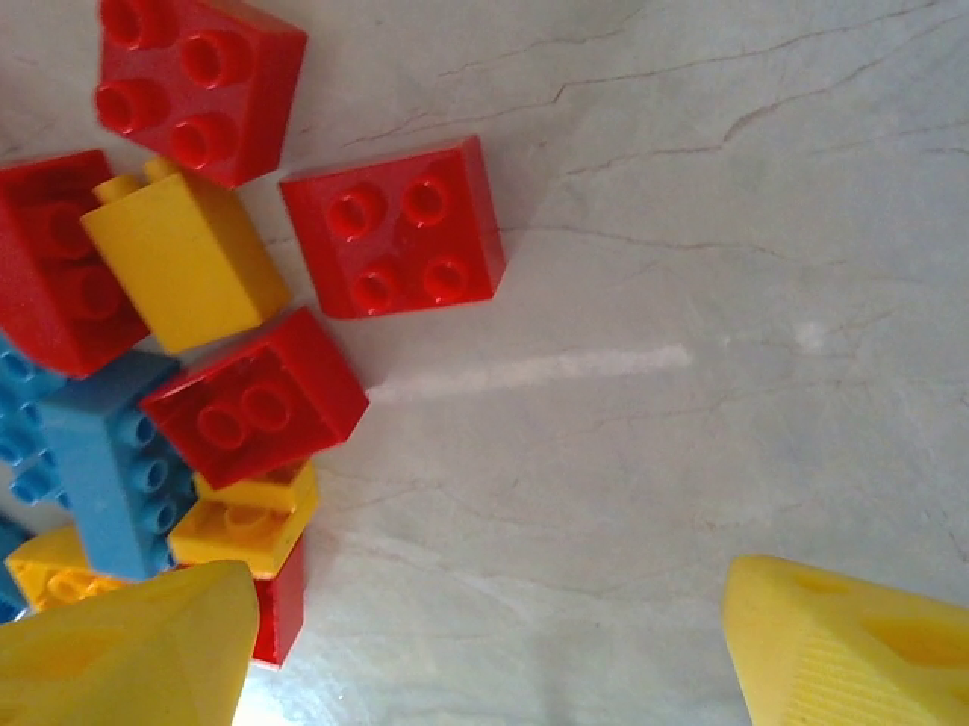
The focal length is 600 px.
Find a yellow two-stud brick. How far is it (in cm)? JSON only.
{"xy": [176, 238], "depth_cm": 13.5}
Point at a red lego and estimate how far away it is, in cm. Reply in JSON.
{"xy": [398, 235], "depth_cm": 12.2}
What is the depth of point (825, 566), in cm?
16.6
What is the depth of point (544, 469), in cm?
16.8
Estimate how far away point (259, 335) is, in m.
0.16
